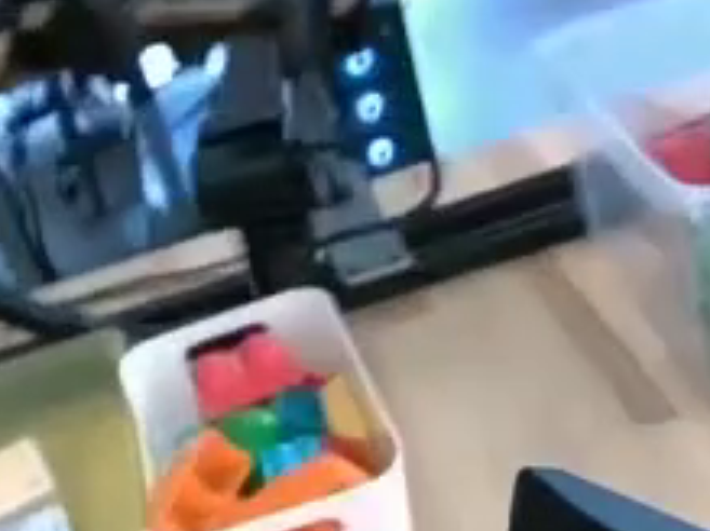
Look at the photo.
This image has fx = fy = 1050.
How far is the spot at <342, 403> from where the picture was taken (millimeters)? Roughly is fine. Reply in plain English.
The image puts the spot at <342, 403> at a depth of 618 mm.
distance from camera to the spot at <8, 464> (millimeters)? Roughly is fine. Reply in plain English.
From the viewpoint of this photo, the spot at <8, 464> is 688 mm away.
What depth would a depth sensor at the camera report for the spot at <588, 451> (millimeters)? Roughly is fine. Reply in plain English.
The camera is separated from the spot at <588, 451> by 620 mm.
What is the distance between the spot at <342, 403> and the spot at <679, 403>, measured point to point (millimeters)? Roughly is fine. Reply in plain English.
The straight-line distance between the spot at <342, 403> and the spot at <679, 403> is 189 mm.
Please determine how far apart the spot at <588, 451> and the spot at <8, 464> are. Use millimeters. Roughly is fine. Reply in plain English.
The spot at <588, 451> and the spot at <8, 464> are 371 mm apart.
